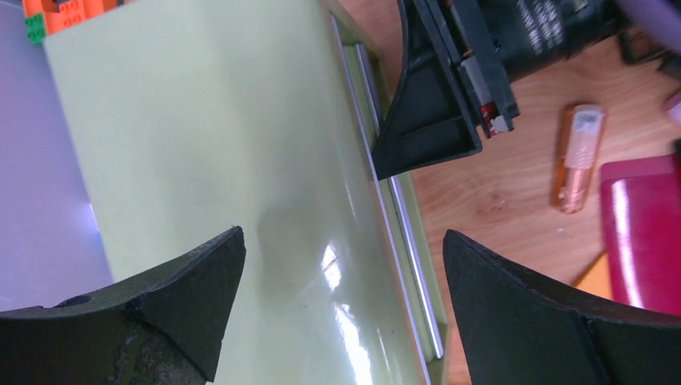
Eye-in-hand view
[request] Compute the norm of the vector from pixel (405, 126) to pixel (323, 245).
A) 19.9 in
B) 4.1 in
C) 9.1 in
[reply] B
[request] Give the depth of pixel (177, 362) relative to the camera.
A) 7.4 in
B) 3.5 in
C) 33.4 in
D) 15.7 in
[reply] B
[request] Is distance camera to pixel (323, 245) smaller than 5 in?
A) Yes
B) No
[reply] B
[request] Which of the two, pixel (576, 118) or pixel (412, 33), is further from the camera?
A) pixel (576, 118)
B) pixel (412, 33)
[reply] A
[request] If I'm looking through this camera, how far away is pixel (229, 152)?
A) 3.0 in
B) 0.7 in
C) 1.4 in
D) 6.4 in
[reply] D
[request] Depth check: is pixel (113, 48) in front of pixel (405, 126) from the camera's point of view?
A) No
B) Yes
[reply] B
